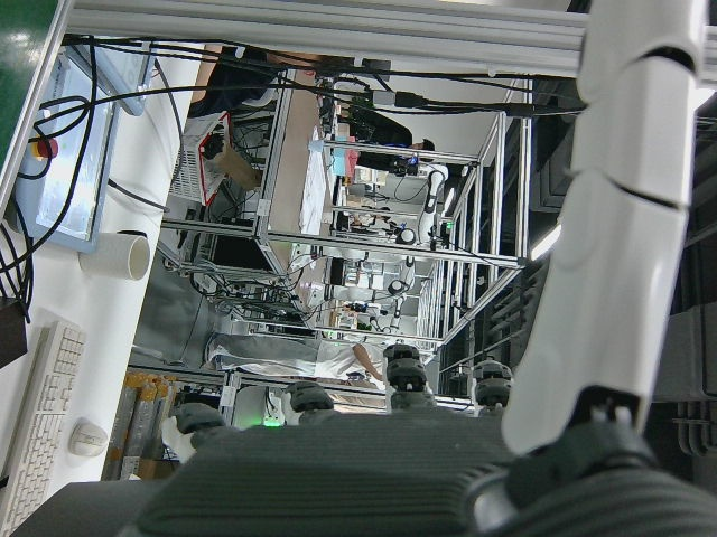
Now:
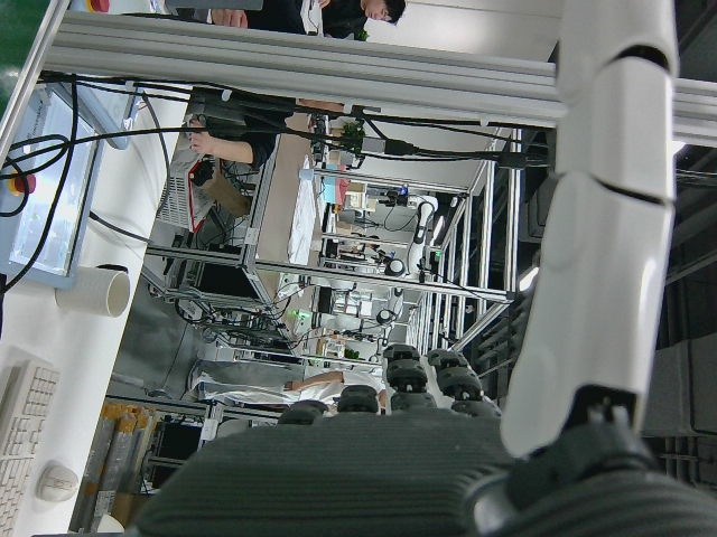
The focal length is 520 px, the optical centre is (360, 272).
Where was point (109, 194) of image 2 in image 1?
[125, 162]
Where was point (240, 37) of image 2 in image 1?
out of view
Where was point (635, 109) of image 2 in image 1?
moved
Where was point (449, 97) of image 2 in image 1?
[457, 48]
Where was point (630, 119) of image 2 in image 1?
moved
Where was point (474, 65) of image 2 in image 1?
[481, 15]
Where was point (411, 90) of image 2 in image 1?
[419, 41]
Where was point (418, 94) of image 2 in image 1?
[426, 45]
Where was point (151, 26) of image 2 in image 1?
out of view
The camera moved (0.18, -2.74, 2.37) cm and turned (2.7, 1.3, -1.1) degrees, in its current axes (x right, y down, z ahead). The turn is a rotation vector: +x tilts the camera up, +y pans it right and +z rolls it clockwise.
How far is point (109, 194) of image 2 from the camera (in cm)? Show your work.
Same point in image 1: (125, 162)
Lens distortion: small
Corrected for the turn = (125, 162) rotated by (-2.7, -1.3, 1.1) degrees = (115, 182)
Shift in y = 182 - 194 = -12 px
Pixels from centre = 182 - 272 = -90 px
Depth = (focal length × move down - pixels from centre × move ahead) / shift = (520 × (-2.74) - (-90) × 2.37) / (-12) = (-1424.8 - (-213.3)) / (-12) = -1211.5 / (-12) = 101.0 cm
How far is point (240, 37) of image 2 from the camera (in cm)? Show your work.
Same point in image 1: out of view, so can't triangulate
Estimated depth ≈ 53.5 cm
